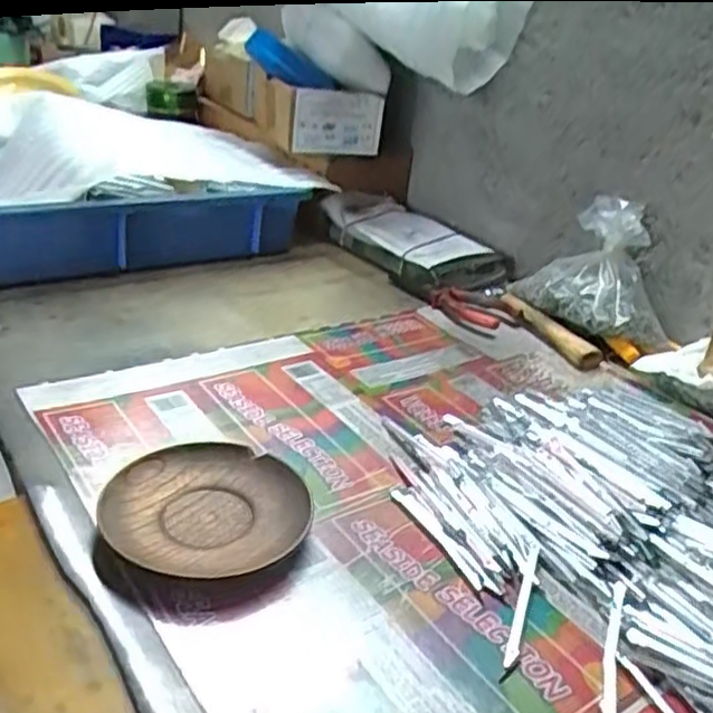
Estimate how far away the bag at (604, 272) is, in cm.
70.6
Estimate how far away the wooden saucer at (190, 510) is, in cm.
43.1
